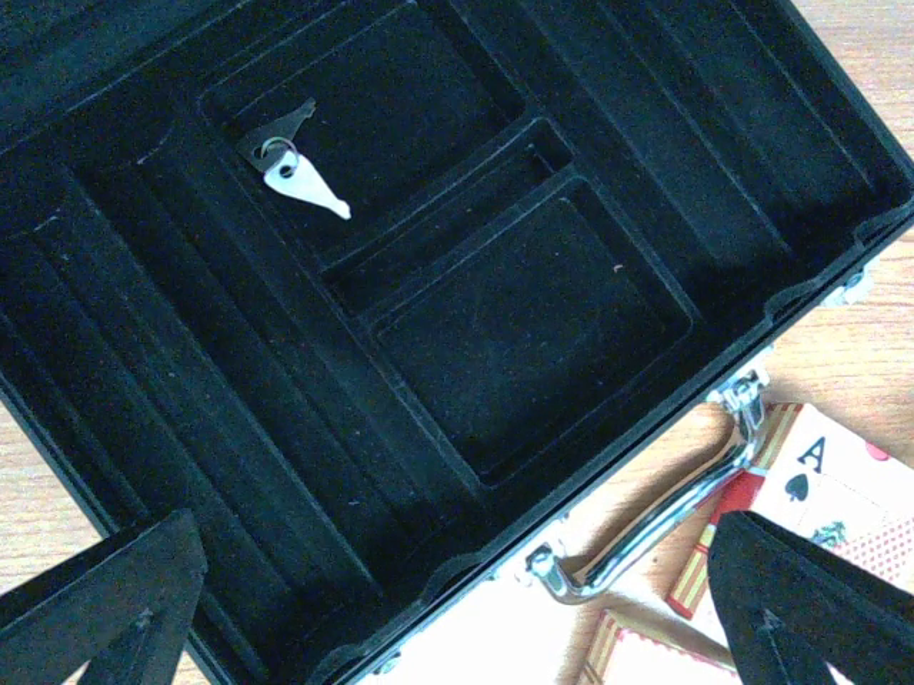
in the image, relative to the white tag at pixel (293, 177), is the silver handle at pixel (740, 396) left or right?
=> right
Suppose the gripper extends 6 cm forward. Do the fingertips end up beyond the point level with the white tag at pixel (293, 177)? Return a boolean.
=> false
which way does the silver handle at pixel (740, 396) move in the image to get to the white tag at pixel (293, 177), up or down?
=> up
